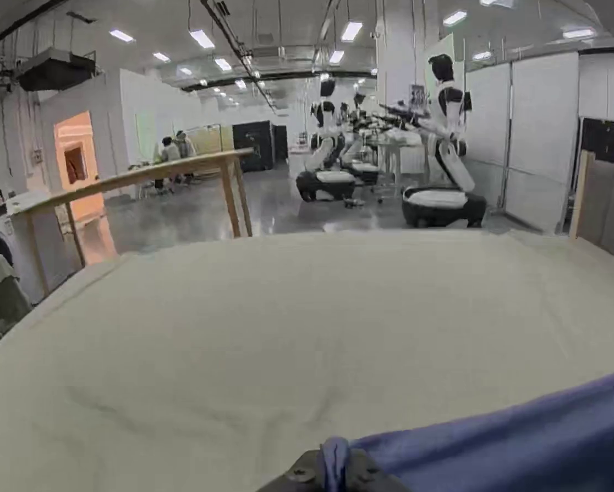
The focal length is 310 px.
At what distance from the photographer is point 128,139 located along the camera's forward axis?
6010 millimetres

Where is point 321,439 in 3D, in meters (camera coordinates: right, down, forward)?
(0.013, 0.210, 0.295)

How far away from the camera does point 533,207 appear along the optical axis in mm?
2580

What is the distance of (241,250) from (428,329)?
630 millimetres

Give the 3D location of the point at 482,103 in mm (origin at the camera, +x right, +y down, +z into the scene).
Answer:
(2079, -1877, 3289)

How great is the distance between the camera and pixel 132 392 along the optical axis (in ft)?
1.27

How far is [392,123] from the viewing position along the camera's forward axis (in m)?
2.70

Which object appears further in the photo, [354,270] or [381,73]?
[381,73]

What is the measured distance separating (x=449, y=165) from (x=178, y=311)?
2.51m

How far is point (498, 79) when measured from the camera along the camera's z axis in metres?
2.89

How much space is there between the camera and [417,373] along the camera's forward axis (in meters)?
0.39

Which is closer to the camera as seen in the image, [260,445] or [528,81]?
[260,445]

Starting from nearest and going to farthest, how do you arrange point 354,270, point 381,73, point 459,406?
point 459,406 → point 354,270 → point 381,73

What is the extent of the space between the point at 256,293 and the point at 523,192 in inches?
125.59

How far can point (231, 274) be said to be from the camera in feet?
2.55

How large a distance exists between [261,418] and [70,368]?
40.8 cm

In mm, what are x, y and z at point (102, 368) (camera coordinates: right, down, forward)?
(-364, 191, 443)

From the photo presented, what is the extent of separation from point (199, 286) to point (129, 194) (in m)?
6.84

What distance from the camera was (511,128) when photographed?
2822mm

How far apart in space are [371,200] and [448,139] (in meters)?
1.62

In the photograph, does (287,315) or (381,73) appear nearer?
(287,315)

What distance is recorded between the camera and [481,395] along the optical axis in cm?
32.9

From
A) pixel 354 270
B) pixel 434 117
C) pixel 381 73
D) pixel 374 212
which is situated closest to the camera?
pixel 354 270
